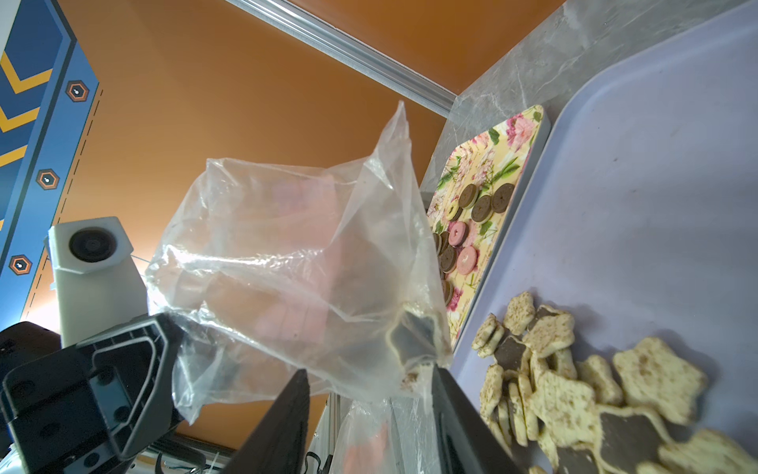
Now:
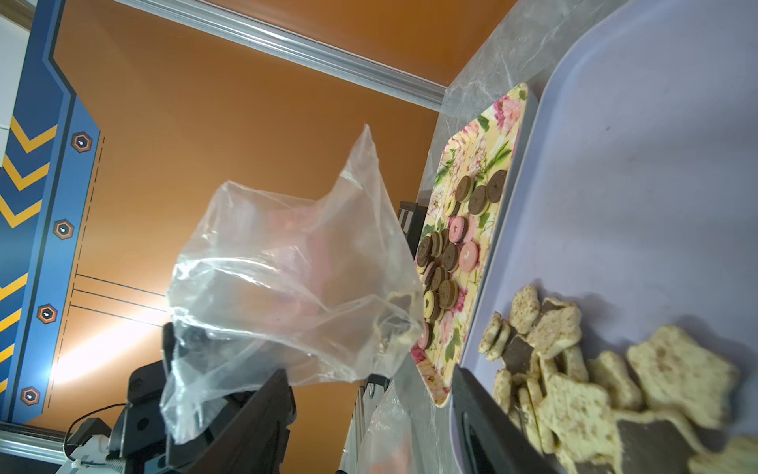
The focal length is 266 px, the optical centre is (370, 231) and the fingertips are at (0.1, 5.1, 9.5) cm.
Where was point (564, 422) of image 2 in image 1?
[552, 412]
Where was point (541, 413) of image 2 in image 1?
[531, 404]
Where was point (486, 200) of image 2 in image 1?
[490, 210]
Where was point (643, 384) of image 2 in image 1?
[625, 385]
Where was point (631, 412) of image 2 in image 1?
[612, 407]
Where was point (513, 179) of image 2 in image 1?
[520, 193]
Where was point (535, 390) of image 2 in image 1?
[526, 384]
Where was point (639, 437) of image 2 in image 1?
[618, 427]
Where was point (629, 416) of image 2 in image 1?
[611, 410]
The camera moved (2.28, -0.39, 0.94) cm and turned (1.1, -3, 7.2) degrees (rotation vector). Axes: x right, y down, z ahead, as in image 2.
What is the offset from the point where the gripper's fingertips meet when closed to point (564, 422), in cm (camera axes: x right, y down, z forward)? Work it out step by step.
In image 1: (552, 412)
Lens distortion: small
With the camera's turn undone = (552, 412) rotated by (-1.1, 3, -7.2) degrees = (599, 401)
Parallax in x = 599 - 564 = 35 px
Pixels from centre = 599 - 370 = 229 px
Depth = (focal length * move right - pixels from centre * move ahead) / parallax = (266 * 2.28 - 229 * 0.94) / 35 = (606.48 - 215.26) / 35 = 391.22 / 35 = 11.2 cm
Right of the camera: about 8.2 cm
Down from the camera: about 7.5 cm
From the fingertips = (right, down, depth) - fingertips = (8.2, 7.5, 11.2) - (0.1, 5.1, 9.5) = (8.1, 2.4, 1.7) cm
Would closing now pinch that exact spot? no
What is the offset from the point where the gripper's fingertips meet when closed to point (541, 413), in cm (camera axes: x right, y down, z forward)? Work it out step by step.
In image 1: (531, 404)
Lens distortion: small
With the camera's turn undone = (531, 404) rotated by (-1.1, 3, -7.2) degrees = (575, 394)
Parallax in x = 575 - 541 = 34 px
Pixels from centre = 575 - 370 = 205 px
Depth = (focal length * move right - pixels from centre * move ahead) / parallax = (266 * 2.28 - 205 * 0.94) / 34 = (606.48 - 192.7) / 34 = 413.78 / 34 = 12.2 cm
Right of the camera: about 7.9 cm
Down from the camera: about 7.9 cm
From the fingertips = (right, down, depth) - fingertips = (7.9, 7.9, 12.2) - (0.1, 5.1, 9.5) = (7.8, 2.8, 2.7) cm
Would closing now pinch that exact spot? no
